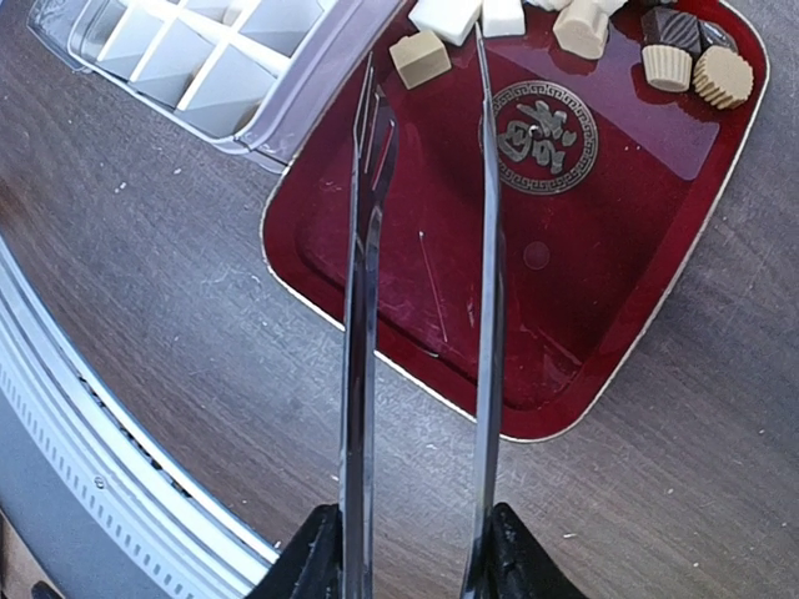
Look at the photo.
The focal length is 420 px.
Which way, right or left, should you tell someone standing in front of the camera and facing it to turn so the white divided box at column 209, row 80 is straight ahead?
Right.
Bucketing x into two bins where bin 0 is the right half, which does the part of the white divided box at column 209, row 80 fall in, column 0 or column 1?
Column 1.
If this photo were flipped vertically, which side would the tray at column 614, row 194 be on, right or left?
Right.
